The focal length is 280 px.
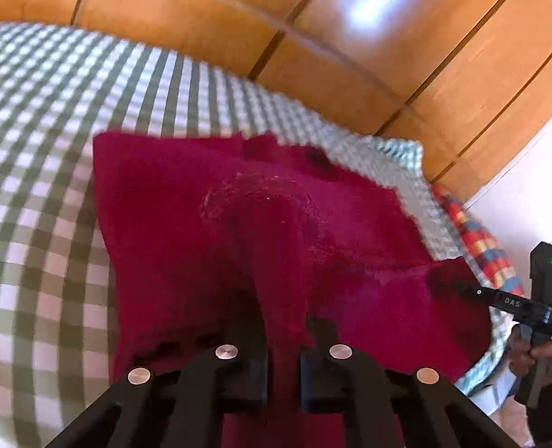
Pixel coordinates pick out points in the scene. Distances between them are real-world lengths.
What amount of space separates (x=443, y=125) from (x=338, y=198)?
2.245 feet

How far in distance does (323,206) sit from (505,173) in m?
1.260

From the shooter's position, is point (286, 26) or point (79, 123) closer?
point (79, 123)

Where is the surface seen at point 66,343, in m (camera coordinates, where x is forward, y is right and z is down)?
(0.106, -0.107, 0.060)

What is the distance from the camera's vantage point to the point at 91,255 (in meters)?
0.146

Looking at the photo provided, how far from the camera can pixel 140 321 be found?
13.3cm

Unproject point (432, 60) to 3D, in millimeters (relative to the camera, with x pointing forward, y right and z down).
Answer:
(559, 397, -423)

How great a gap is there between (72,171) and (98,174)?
0.080 feet

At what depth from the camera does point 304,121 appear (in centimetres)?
49.4

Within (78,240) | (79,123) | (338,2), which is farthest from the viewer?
(338,2)

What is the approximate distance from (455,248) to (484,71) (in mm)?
549

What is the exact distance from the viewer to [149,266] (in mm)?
155

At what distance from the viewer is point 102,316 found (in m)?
0.128

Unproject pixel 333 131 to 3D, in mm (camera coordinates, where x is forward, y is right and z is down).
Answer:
(557, 117, -190)

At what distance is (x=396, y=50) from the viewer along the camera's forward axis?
532 mm

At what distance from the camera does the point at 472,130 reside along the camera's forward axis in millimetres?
776

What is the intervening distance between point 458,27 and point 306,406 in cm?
81.8

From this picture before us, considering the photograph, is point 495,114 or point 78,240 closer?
point 78,240

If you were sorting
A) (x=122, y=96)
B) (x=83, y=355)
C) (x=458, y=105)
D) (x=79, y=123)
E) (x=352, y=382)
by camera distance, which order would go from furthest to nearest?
(x=458, y=105), (x=122, y=96), (x=79, y=123), (x=83, y=355), (x=352, y=382)

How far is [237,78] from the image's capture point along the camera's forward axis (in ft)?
1.506

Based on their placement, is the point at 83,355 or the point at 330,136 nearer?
the point at 83,355

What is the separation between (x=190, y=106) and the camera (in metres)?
0.319

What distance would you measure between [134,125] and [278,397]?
0.265m
